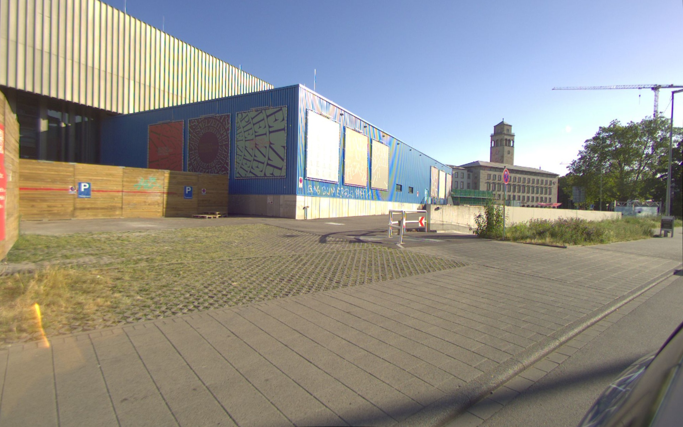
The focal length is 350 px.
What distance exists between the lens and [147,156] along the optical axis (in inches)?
1144

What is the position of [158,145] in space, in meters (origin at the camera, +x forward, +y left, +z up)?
(28.34, 14.29, 4.94)

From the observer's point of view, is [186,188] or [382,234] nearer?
[382,234]

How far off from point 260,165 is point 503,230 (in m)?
15.0

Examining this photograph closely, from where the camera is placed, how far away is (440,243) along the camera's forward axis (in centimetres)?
1203

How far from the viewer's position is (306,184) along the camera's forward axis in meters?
22.9

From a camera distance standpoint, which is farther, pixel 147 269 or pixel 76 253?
pixel 76 253

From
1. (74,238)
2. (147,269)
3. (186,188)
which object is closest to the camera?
(147,269)

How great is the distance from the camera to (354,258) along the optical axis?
27.5 feet

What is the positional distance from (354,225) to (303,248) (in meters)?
11.0

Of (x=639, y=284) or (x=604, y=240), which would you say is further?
(x=604, y=240)

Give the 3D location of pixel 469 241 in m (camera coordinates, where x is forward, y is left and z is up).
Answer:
(13.13, -4.94, -1.13)

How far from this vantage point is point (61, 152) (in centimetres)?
2980

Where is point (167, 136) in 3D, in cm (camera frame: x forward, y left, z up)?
(2784, 1336, 555)

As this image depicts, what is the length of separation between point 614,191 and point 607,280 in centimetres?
8920

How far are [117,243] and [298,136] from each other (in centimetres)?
1433

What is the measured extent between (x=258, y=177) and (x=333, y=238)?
13.0 metres

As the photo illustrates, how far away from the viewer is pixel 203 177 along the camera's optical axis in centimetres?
2090

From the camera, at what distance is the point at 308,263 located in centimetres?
743

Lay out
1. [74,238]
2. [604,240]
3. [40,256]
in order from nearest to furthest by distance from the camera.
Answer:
1. [40,256]
2. [74,238]
3. [604,240]

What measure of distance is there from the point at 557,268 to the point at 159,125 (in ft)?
95.2

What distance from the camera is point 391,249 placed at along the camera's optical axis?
33.2 feet

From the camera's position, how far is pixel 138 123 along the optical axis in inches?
1174
